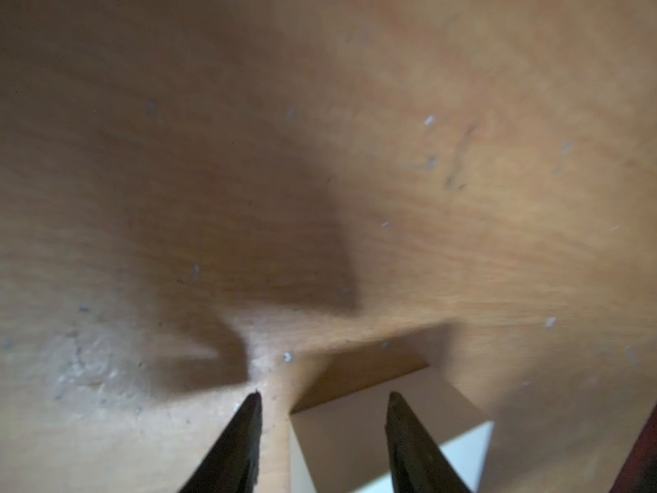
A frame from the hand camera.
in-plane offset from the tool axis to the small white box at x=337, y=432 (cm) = right 1; down 2
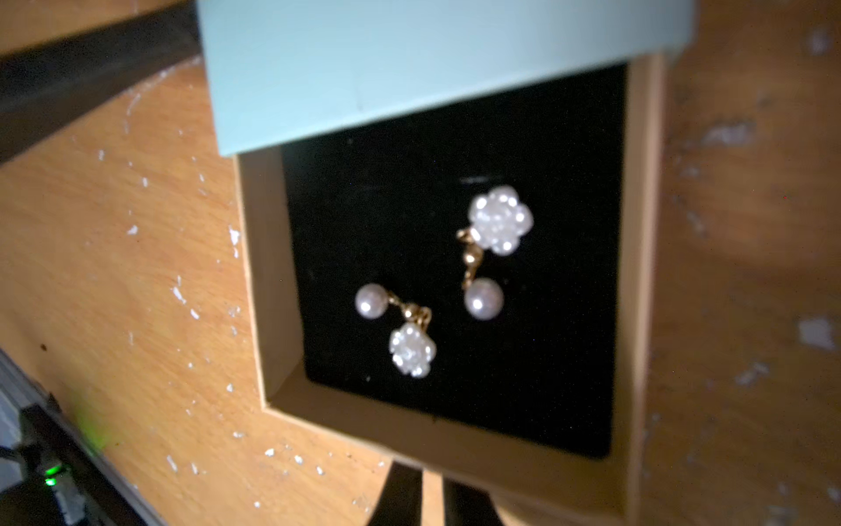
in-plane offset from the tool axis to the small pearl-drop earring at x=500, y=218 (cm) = right 2; up 7
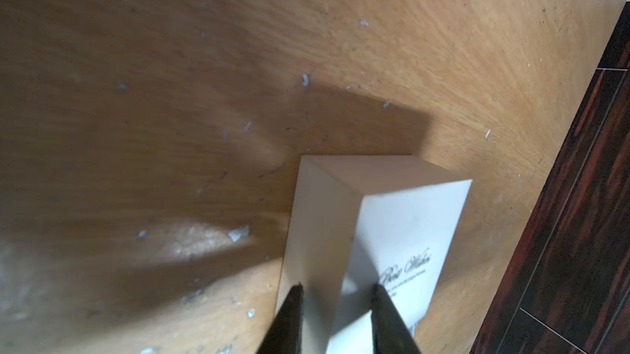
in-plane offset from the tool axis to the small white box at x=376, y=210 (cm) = right 2; up 4
